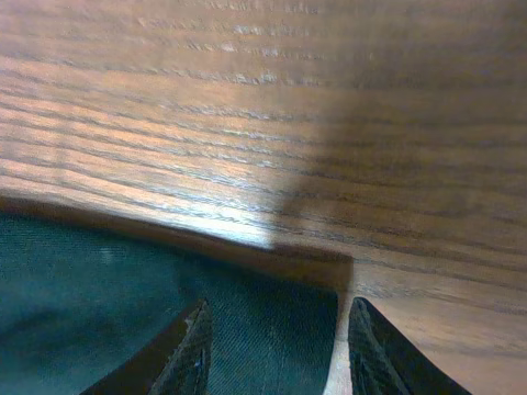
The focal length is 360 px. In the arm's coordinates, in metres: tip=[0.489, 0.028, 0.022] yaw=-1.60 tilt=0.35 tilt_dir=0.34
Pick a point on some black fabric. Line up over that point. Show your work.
Black fabric: pixel (57, 295)
Going straight down, the gripper lands at: (291, 288)
Error right in the picture ≈ -0.092 m
Error up in the picture ≈ -0.009 m
Picture right, in the arm's axes = (cos(yaw), sin(yaw)) = (cos(-1.60), sin(-1.60)) = (-0.029, -1.000)
Picture up, in the arm's axes = (-sin(yaw), cos(yaw)) = (1.000, -0.029)
Move = error right · picture right + error up · picture up = -0.092 · (-0.029, -1.000) + (-0.009) · (1.000, -0.029) = (-0.006, 0.092) m
Goal = tip + move = (0.489, 0.028) + (-0.006, 0.092) = (0.483, 0.120) m
Distance to move = √((-0.006)² + 0.092²) = 0.092 m
Already lined up (within 0.02 m)? 0.092 ≥ 0.02, so no
